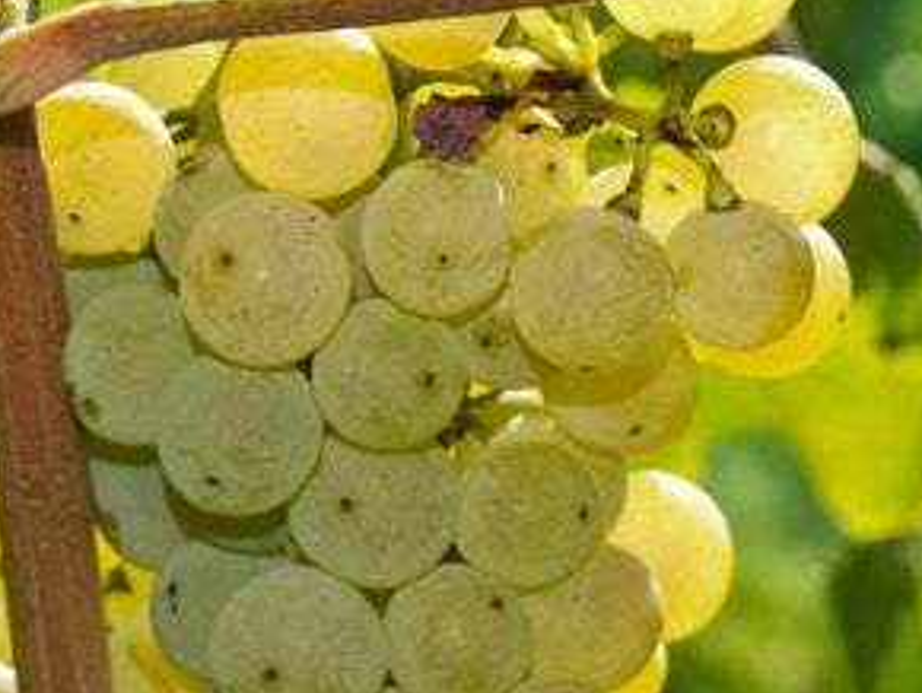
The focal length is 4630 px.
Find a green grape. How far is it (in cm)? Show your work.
Location: (103, 166)
Edges: (90, 81), (112, 252)
Size in pixels = √((112 − 90)² + (252 − 81)²) = 172 px
Real size ≈ 1.6 cm
Distance from the camera = focal length × real size ÷ size in pixels = 4630 × 1.6 ÷ 172 = 43.1 cm
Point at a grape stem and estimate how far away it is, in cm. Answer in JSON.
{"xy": [360, 1], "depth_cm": 37.3}
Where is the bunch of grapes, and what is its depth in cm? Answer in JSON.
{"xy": [373, 602], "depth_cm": 42.3}
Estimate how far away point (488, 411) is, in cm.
43.1
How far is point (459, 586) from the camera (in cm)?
41.9
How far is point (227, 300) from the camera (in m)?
0.408
